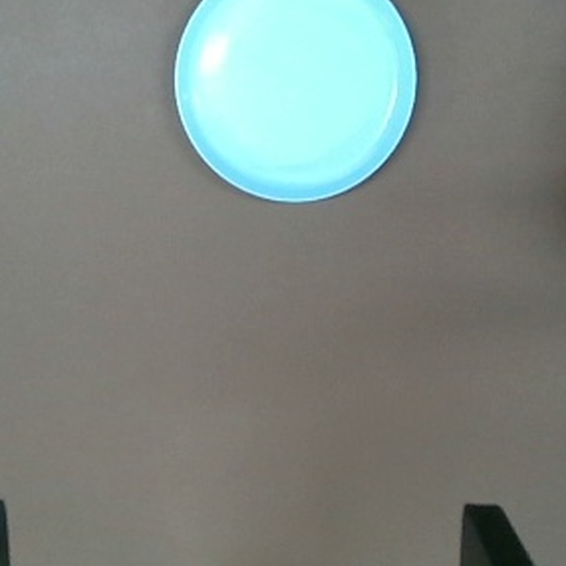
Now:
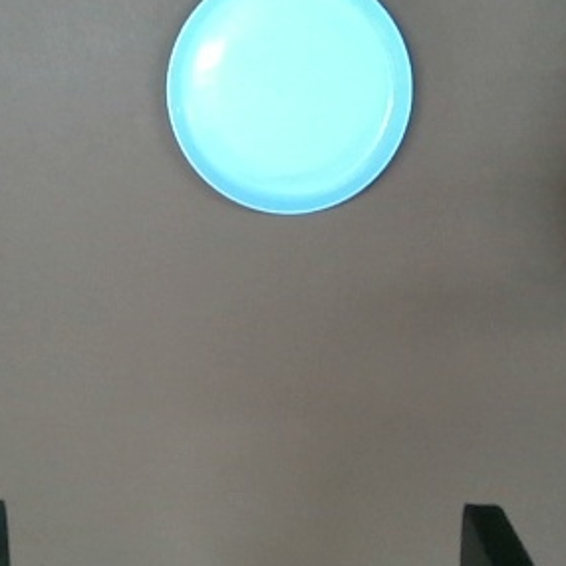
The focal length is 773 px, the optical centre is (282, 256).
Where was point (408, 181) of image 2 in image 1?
[411, 171]
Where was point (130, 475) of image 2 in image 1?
[134, 461]
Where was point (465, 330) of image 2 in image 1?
[467, 319]
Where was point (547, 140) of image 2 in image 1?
[548, 130]
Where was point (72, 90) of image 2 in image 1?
[81, 79]
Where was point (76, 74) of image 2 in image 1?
[85, 63]
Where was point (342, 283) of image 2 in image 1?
[346, 271]
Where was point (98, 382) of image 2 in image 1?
[104, 368]
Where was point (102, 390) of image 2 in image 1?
[108, 376]
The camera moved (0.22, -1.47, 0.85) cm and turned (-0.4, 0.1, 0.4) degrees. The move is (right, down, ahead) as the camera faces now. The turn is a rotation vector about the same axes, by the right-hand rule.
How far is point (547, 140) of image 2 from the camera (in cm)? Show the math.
Same point in image 1: (548, 130)
Lens distortion: small
Corrected for the turn = (548, 130) rotated by (0.4, -0.1, -0.4) degrees = (546, 123)
Shift in y = 123 − 140 = -17 px
Pixels from centre = 123 − 256 = -133 px
Depth = (focal length × move down − pixels from centre × move ahead) / shift = (773 × (-1.47) − (-133) × 0.85) / (-17) = (-1136.31 − (-113.05)) / (-17) = -1023.26 / (-17) = 60.2 cm
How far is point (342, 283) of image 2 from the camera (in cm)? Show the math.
Same point in image 1: (346, 271)
Lens distortion: small
Corrected for the turn = (346, 271) rotated by (0.4, -0.1, -0.4) degrees = (345, 265)
Shift in y = 265 − 283 = -18 px
Pixels from centre = 265 − 256 = 9 px
Depth = (focal length × move down − pixels from centre × move ahead) / shift = (773 × (-1.47) − 9 × 0.85) / (-18) = (-1136.31 − 7.65) / (-18) = -1143.96 / (-18) = 63.6 cm
